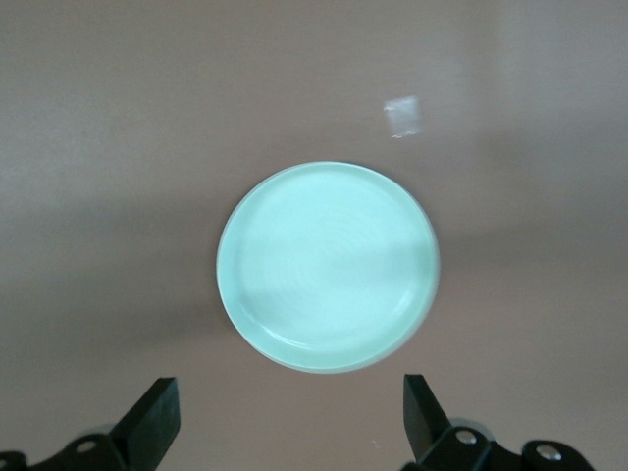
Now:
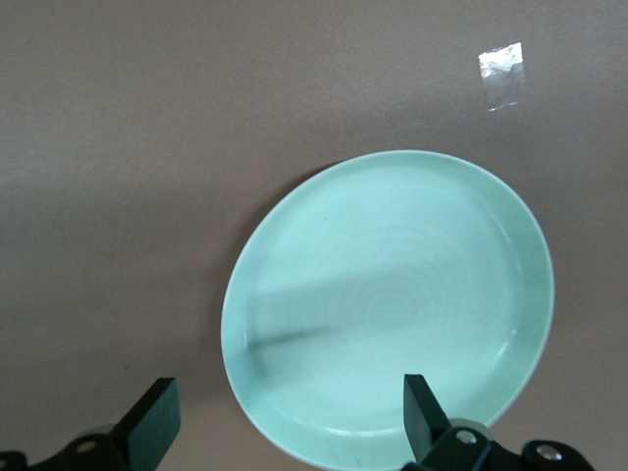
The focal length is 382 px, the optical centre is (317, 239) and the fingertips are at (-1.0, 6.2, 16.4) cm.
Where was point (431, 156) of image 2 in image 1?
[349, 166]
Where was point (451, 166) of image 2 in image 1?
[365, 173]
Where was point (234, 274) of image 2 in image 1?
[222, 244]
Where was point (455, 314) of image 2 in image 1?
[375, 270]
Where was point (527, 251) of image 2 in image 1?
[420, 231]
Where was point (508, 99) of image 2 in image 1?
[406, 131]
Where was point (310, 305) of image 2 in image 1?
[277, 264]
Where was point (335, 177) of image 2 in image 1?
[289, 177]
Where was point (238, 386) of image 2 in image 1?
[237, 322]
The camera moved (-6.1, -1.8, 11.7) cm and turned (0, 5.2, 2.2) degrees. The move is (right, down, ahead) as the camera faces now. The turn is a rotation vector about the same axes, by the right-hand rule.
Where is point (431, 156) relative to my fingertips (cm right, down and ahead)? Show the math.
Same point in image 1: (349, 166)
Lens distortion: small
With the camera's turn undone = (349, 166) rotated by (0, -5.2, -2.2) degrees = (311, 166)
Disparity in x = 311 − 431 = -120 px
Pixels from centre = 311 − 317 = -6 px
Depth = (focal length × move right − pixels from centre × move ahead) / disparity = (382 × (-6.1) − (-6) × 11.7) / (-120) = (-2330.2 − (-70.2)) / (-120) = -2260 / (-120) = 18.8 cm
Right of the camera = (x − centre x) × depth / focal length = (431 − 317) × 18.8 / 382 = 5.6 cm
Down from the camera = (y − centre y) × depth / focal length = (156 − 239) × 18.8 / 382 = -4.1 cm
From the fingertips = (right, down, depth) − fingertips = (5.6, -4.1, 18.8) − (-1.0, 6.2, 16.4) = (6.6, -10.3, 2.4) cm
Would closing now pinch that exact spot? no
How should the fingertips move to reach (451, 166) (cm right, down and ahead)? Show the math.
Same point in image 1: (365, 173)
Lens distortion: small
With the camera's turn undone = (365, 173) rotated by (0, -5.2, -2.2) degrees = (328, 172)
Disparity in x = 328 − 451 = -123 px
Pixels from centre = 328 − 317 = 11 px
Depth = (focal length × move right − pixels from centre × move ahead) / disparity = (382 × (-6.1) − 11 × 11.7) / (-123) = (-2330.2 − 128.7) / (-123) = -2458.9 / (-123) = 20.0 cm
Right of the camera = (x − centre x) × depth / focal length = (451 − 317) × 20.0 / 382 = 7.0 cm
Down from the camera = (y − centre y) × depth / focal length = (166 − 239) × 20.0 / 382 = -3.8 cm
From the fingertips = (right, down, depth) − fingertips = (7.0, -3.8, 20.0) − (-1.0, 6.2, 16.4) = (8.0, -10.0, 3.6) cm
Would closing now pinch that exact spot? no
